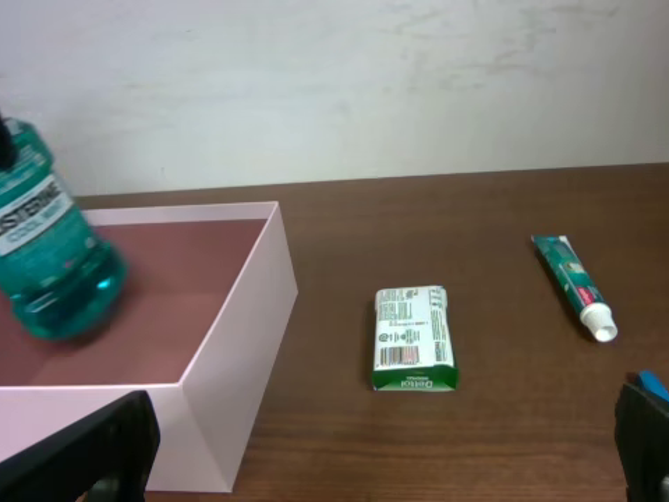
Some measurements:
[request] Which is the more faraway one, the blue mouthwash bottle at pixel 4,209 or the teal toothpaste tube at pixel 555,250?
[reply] The teal toothpaste tube
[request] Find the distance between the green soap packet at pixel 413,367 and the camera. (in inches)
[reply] 11.4 inches
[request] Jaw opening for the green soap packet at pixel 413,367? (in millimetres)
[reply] 51 millimetres
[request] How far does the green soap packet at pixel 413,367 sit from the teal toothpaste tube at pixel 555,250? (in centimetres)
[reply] 19.9 centimetres
